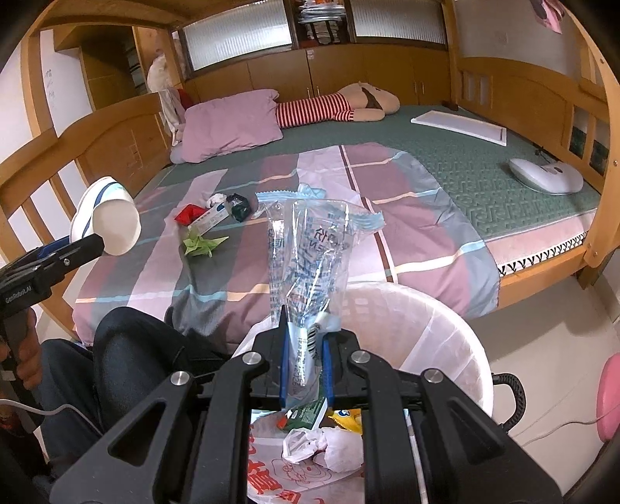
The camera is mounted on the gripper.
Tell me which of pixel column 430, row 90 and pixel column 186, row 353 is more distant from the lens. pixel column 430, row 90
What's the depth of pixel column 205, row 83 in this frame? about 1.220 m
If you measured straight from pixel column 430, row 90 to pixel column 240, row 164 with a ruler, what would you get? about 1.510 m
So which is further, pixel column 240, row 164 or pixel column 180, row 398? pixel column 240, row 164
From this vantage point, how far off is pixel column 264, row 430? about 0.237 m
